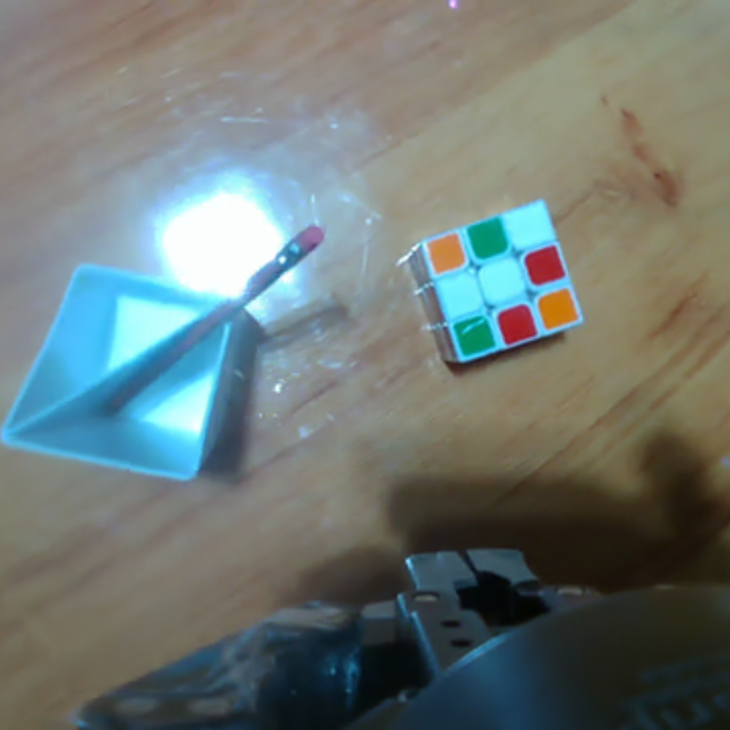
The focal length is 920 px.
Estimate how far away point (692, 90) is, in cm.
43.9
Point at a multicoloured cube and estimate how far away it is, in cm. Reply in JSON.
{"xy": [497, 293], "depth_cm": 38.8}
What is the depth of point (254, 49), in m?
0.440
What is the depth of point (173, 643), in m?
0.446
